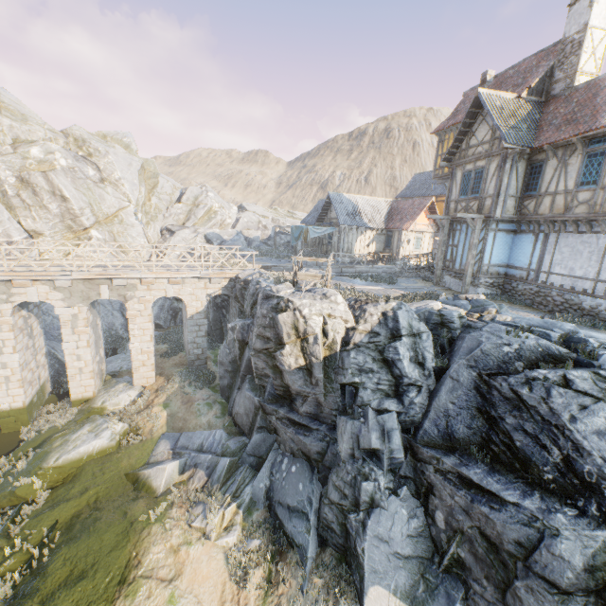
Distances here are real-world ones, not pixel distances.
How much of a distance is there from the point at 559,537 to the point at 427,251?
87.7 feet

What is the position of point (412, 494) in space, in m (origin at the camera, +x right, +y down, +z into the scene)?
(3.37, 5.90, 9.33)

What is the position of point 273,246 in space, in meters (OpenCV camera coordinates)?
(-3.76, -7.11, 38.22)

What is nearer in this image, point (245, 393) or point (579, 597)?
point (579, 597)

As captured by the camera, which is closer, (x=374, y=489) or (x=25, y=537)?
(x=374, y=489)

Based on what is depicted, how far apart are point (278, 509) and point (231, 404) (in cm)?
557

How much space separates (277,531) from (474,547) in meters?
6.13

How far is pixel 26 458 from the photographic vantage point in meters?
13.6

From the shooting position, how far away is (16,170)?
25.4 m

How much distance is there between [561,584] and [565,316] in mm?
9144

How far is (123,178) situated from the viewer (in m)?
32.0

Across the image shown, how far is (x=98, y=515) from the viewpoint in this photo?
10547mm

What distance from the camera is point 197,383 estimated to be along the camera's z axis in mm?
17344

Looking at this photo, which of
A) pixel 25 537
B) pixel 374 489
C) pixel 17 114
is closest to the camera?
pixel 374 489

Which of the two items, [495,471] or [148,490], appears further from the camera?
[148,490]

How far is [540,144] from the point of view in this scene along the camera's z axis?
13070mm

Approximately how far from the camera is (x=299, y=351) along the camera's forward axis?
11500 mm

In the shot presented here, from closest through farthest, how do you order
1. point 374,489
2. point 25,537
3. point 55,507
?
point 374,489 < point 25,537 < point 55,507

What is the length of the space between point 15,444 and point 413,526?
1833 centimetres

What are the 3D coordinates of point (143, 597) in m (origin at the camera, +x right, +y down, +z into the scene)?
(-4.46, 8.25, 8.48)

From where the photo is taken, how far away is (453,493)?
27.5ft

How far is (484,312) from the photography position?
1139cm

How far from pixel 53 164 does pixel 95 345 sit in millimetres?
20815
